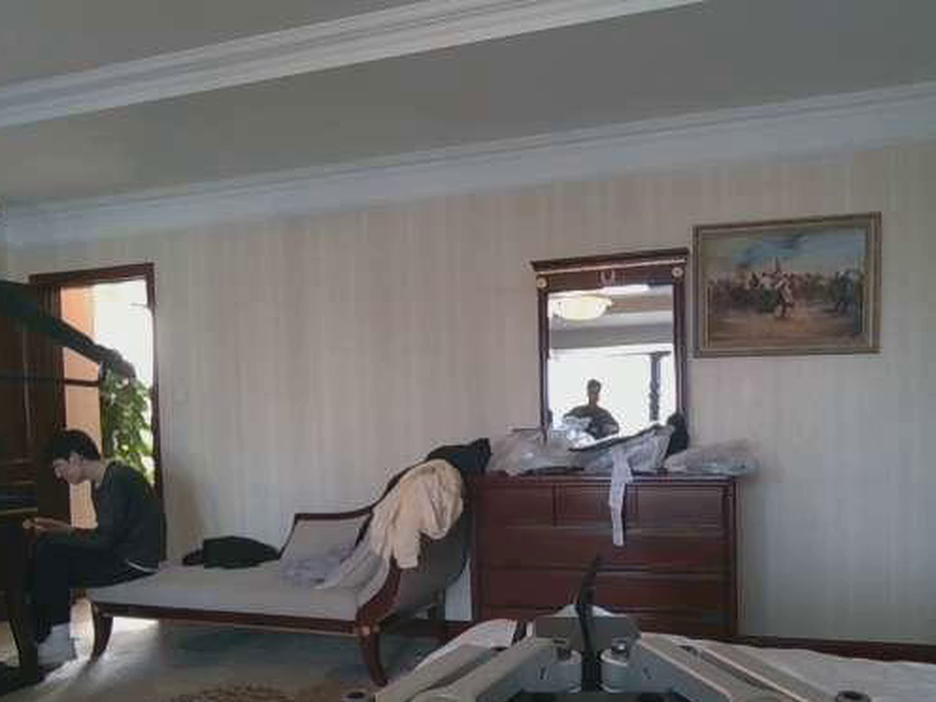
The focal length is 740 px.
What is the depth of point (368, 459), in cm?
403.1
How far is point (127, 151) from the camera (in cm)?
366.8
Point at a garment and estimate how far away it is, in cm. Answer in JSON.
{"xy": [129, 533], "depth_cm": 360.7}
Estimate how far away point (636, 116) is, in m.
3.396
